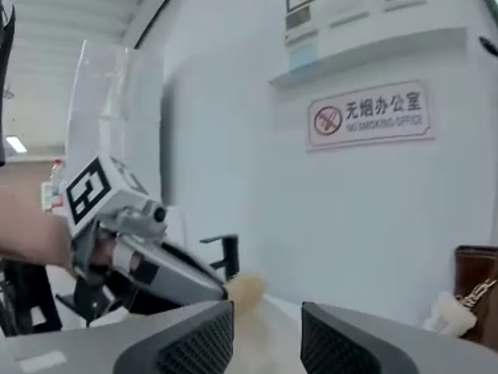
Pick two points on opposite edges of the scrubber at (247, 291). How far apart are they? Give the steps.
Actual span ≈ 3.3 cm
Opposite edges: (238, 274), (255, 307)
Span in pixels = √((255 - 238)² + (307 - 274)²) = 37 px
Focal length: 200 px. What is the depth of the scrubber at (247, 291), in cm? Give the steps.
Depth = focal length × actual span / span in pixels = 200 × 3.3 / 37 = 17.8 cm
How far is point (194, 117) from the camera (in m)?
0.702
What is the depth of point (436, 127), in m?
0.274
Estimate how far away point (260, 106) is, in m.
0.509
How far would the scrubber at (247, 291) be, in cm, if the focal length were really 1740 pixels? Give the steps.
Depth = focal length × actual span / span in pixels = 1740 × 3.3 / 37 = 155.2 cm
